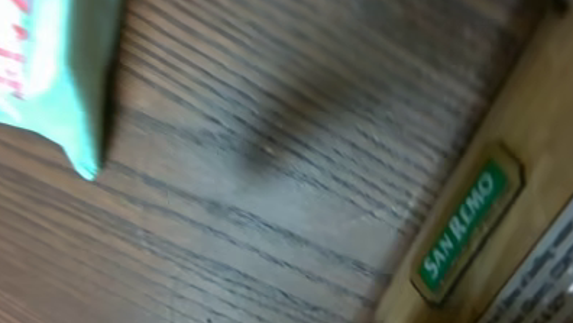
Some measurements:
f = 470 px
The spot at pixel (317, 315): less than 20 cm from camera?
yes
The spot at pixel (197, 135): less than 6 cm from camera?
no
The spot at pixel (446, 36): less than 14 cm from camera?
yes
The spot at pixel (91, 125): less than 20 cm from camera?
yes
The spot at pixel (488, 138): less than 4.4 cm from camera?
no
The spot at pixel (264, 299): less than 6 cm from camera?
no
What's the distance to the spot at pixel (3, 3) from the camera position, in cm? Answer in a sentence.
I'd estimate 7.4 cm.
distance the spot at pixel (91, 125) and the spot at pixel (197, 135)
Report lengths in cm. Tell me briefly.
2.4 cm or so.
